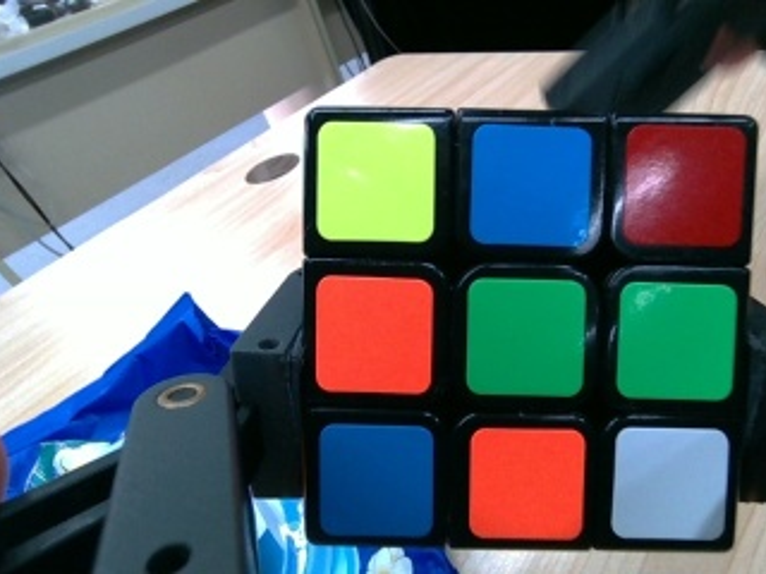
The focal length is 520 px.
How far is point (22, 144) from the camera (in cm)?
123.1
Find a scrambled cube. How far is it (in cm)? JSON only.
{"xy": [525, 324], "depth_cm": 7.1}
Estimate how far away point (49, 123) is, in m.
1.260
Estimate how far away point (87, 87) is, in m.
1.300
